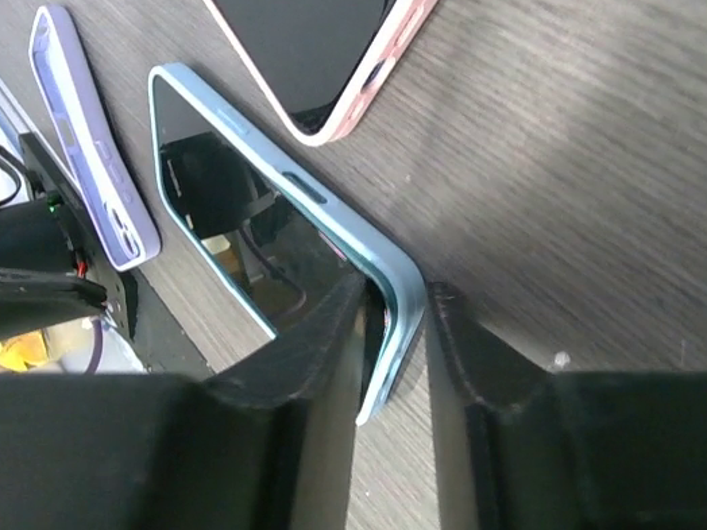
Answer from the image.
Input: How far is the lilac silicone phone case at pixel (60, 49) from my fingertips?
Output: 25.6 centimetres
